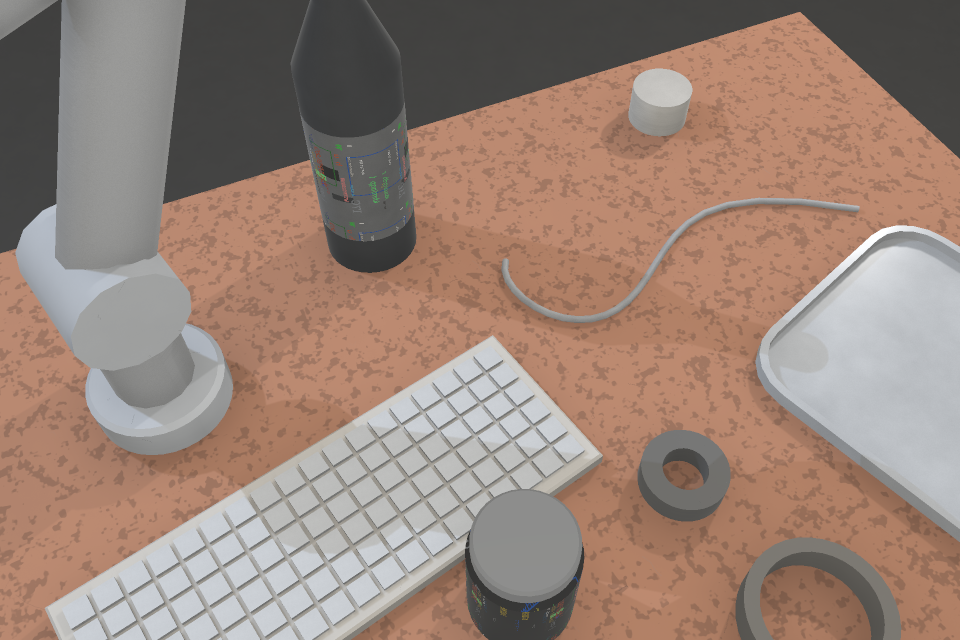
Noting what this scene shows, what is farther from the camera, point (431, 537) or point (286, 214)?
point (286, 214)

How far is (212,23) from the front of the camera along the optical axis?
7.042ft

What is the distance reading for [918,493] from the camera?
62.1 centimetres

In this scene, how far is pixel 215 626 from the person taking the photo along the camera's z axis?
1.859ft

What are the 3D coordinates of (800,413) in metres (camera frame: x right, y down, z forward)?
(0.236, 0.069, 0.664)

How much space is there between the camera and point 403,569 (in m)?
0.588

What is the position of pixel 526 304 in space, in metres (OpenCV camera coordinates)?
(0.038, -0.013, 0.729)

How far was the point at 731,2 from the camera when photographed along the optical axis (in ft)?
7.187

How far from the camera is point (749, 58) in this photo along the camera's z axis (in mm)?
917

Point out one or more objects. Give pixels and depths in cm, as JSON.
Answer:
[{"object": "cylinder", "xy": [659, 102], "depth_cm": 82.5}, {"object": "jar", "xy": [523, 566], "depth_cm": 50.0}]

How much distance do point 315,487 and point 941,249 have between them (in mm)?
549

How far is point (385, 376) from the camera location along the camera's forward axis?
0.692 m

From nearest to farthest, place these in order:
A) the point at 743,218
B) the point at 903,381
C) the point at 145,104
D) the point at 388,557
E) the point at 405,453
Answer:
the point at 145,104
the point at 388,557
the point at 405,453
the point at 903,381
the point at 743,218

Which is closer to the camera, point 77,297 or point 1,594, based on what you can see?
point 77,297

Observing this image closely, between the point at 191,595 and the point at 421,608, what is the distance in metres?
0.147

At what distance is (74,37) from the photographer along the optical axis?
0.443m

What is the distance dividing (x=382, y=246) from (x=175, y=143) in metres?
1.339

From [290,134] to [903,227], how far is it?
4.655 ft
